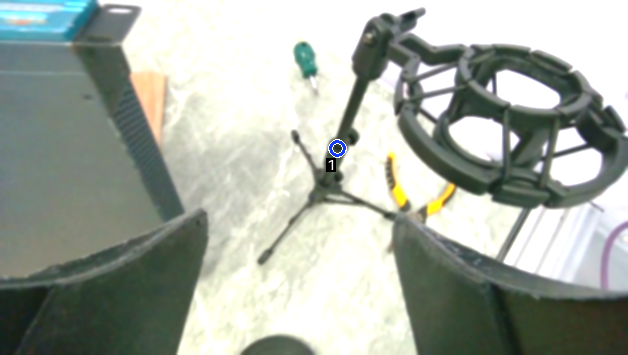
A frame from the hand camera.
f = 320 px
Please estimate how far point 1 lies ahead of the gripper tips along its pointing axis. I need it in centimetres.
13.7 cm
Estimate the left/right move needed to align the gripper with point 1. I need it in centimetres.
right 2.8 cm
